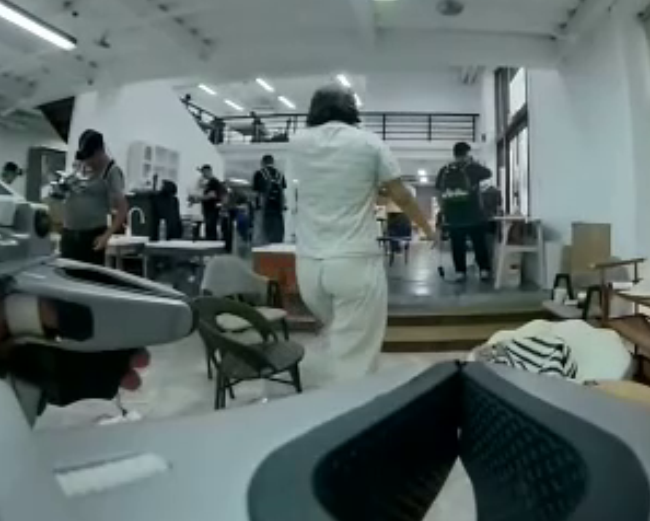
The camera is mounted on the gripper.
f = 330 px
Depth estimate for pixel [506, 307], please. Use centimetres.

264.4 centimetres

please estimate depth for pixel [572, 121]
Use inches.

87.4 inches

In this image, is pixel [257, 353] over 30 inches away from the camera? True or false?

true

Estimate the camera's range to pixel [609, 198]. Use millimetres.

1742 millimetres

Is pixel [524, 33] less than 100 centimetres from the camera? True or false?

false

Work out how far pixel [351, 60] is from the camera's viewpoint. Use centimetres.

290.0 centimetres

